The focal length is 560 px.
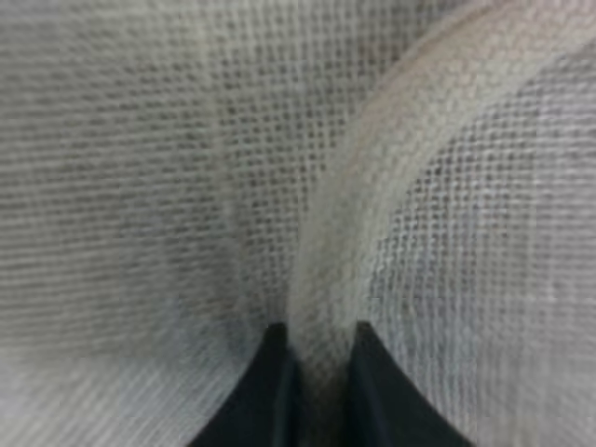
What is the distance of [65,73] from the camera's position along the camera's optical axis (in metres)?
0.101

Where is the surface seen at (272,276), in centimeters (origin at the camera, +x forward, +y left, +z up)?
(11.4, 0.5, -1.1)

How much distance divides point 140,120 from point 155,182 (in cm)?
1.2

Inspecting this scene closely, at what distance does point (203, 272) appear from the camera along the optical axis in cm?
11.4

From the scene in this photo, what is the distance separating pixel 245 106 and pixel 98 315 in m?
0.053

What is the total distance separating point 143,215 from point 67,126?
2.1 cm

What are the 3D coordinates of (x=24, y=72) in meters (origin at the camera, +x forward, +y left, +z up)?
(0.101, 0.048, 0.026)

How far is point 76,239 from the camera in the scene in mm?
112

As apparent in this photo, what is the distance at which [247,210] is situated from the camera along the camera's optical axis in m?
0.110

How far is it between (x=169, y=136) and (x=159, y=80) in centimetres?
1.0

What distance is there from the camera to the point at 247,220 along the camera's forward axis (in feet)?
0.362

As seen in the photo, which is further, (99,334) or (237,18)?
(99,334)

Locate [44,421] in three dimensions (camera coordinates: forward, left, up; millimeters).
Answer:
(125, 55, -44)

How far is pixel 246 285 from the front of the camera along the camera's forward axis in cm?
11.5

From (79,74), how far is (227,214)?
0.119 ft

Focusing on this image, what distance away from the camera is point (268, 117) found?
4.09 inches

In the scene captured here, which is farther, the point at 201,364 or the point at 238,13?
the point at 201,364

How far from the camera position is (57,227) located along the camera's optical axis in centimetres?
11.1

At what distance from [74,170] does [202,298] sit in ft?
0.115

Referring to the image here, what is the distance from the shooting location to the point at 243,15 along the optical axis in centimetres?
9.8
